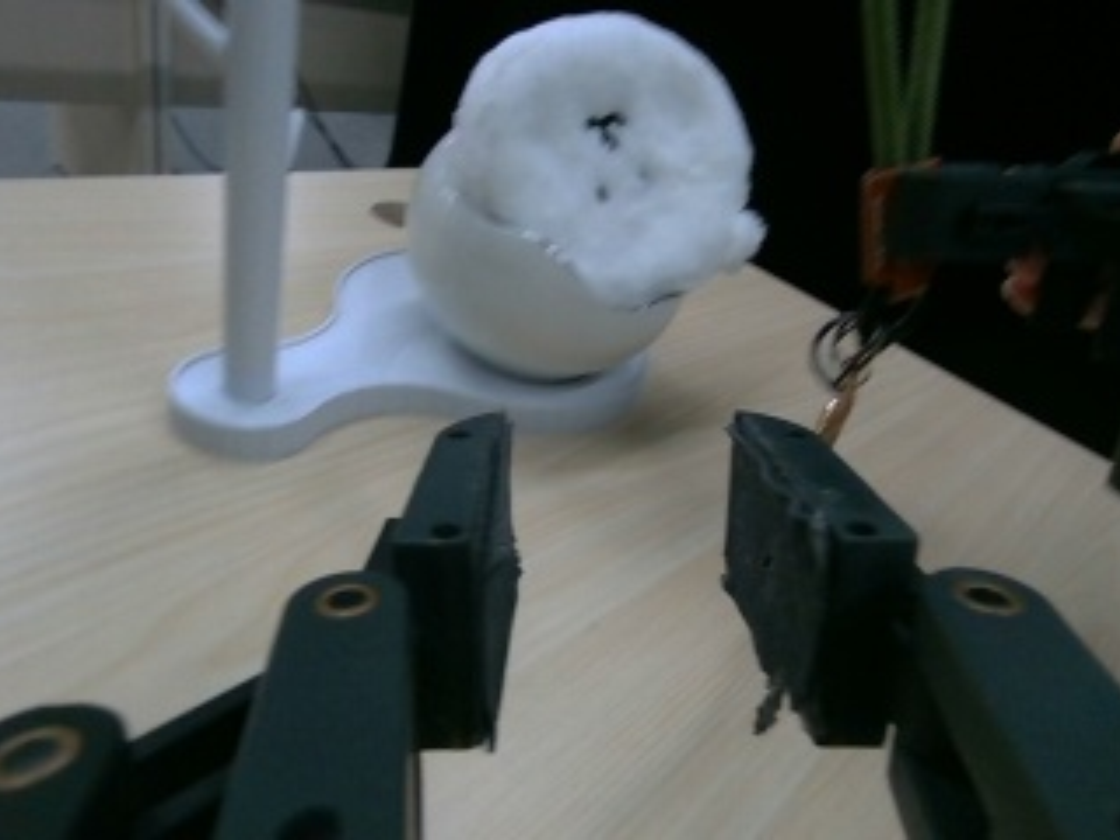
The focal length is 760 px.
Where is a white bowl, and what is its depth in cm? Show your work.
Position in the image: (516, 306)
Endpoints: (411, 210), (622, 360)
Size in pixels = √((622 − 411)² + (360 − 210)²) = 259 px
True size ≈ 11.3 cm
Depth = focal length × true size / size in pixels = 760 × 11.3 / 259 = 33.2 cm
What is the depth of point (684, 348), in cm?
47.2
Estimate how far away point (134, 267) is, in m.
0.379
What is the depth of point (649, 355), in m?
0.450
